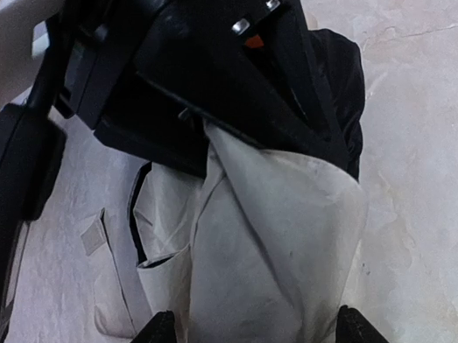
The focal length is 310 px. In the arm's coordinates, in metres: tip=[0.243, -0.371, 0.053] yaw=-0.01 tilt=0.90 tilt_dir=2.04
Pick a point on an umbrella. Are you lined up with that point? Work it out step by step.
Umbrella: pixel (260, 251)
Spot straight below the gripper: (255, 325)
Error right in the picture ≈ 0.009 m
Error up in the picture ≈ 0.024 m
Picture right, in the arm's axes = (cos(yaw), sin(yaw)) = (cos(-0.01), sin(-0.01)) = (1.000, -0.010)
Picture up, in the arm's axes = (-sin(yaw), cos(yaw)) = (0.010, 1.000)
Move = error right × picture right + error up × picture up = 0.009 × (1.000, -0.010) + 0.024 × (0.010, 1.000) = (0.009, 0.024) m
Target = tip + move = (0.243, -0.371) + (0.009, 0.024) = (0.252, -0.347) m
Length of the move = √(0.009² + 0.024²) = 0.026 m
Lined up (within 0.02 m)? 0.026 ≥ 0.02, so no
